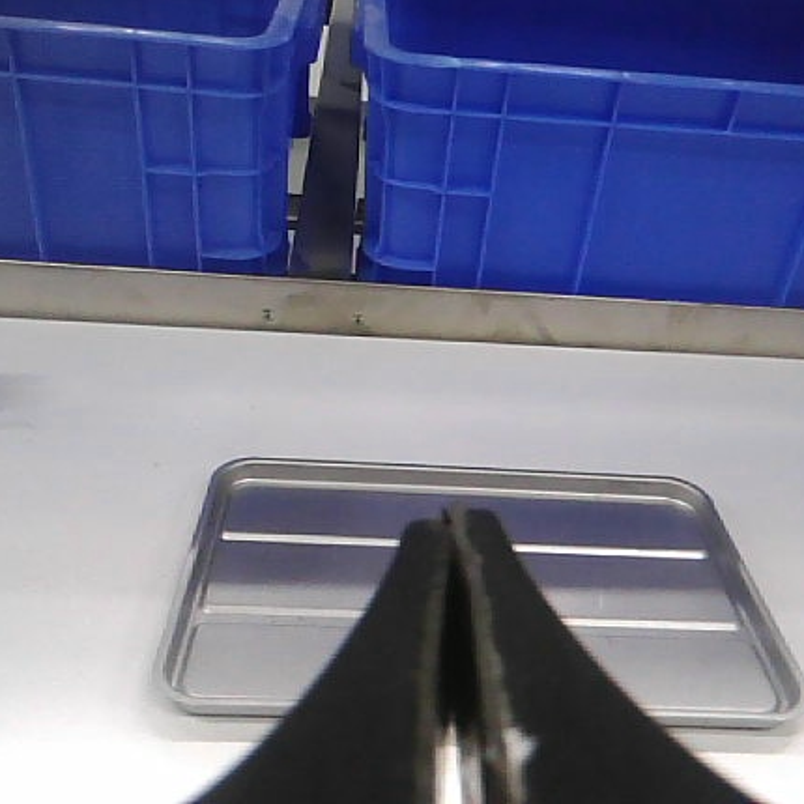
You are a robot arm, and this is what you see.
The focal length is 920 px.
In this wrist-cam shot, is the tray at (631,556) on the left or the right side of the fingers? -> From what I can see, right.
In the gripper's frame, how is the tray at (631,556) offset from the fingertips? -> The gripper should go 3.2 in to the right, 6.5 in down and 9.9 in forward.
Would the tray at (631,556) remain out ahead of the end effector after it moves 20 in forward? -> no
